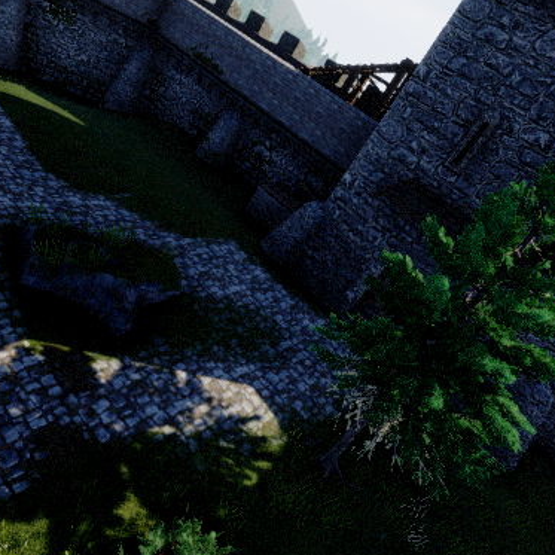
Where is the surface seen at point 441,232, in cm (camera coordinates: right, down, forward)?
(363, -109, 1128)

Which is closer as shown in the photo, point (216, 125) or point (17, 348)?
point (17, 348)

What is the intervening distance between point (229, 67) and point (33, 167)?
13101mm

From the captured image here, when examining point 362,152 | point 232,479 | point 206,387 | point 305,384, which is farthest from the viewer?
point 362,152

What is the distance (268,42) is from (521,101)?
16.9 m

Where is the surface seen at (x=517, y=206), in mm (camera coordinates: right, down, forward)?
(4312, -1373, 9204)

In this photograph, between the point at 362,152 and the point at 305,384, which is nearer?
the point at 305,384

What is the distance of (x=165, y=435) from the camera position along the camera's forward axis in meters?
11.9

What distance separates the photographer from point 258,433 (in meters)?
13.7

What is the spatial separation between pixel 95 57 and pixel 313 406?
25606mm

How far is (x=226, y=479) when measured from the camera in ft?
39.3

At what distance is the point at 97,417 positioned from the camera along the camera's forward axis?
439 inches

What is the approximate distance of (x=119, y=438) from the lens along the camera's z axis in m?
11.1

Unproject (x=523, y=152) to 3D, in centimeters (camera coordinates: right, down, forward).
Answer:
(814, -431, 1668)

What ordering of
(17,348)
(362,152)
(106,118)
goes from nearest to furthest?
(17,348) → (362,152) → (106,118)

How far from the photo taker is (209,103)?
26961mm

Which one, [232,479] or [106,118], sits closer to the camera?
[232,479]

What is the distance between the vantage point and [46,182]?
16.5m

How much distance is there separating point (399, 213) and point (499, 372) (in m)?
9.90

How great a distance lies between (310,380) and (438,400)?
23.4 ft

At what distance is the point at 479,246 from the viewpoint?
9.58m

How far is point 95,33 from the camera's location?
27370 millimetres

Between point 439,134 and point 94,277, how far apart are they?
1321 centimetres
